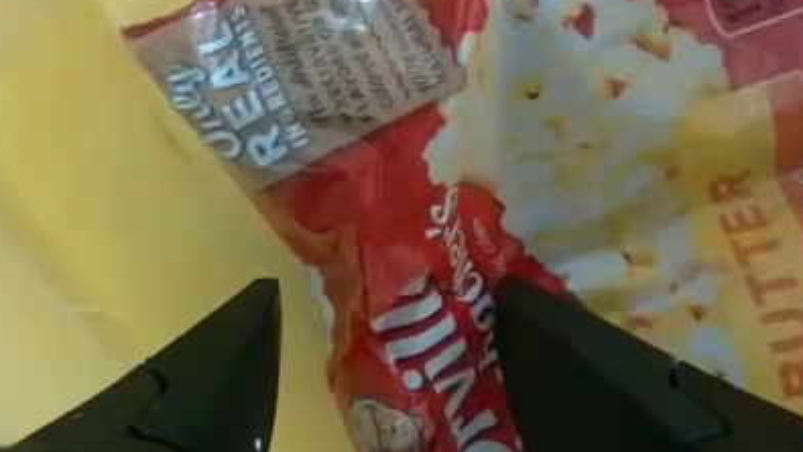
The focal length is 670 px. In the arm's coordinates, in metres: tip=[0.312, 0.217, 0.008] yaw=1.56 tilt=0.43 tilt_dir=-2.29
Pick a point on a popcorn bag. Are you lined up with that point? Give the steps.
Popcorn bag: at (610, 227)
Spot straight below the gripper: (402, 312)
Offset right in the picture ≈ 0.031 m
Offset up in the picture ≈ 0.015 m
Picture right, in the arm's axes = (cos(yaw), sin(yaw)) = (cos(1.56), sin(1.56)) = (0.011, 1.000)
Picture up, in the arm's axes = (-sin(yaw), cos(yaw)) = (-1.000, 0.011)
Move = offset right × picture right + offset up × picture up = 0.031 × (0.011, 1.000) + 0.015 × (-1.000, 0.011) = (-0.015, 0.031) m
Target = tip + move = (0.312, 0.217) + (-0.015, 0.031) = (0.297, 0.248) m
Distance to move = √((-0.015)² + 0.031²) = 0.034 m
Lined up (within 0.02 m)? 0.034 ≥ 0.02, so no
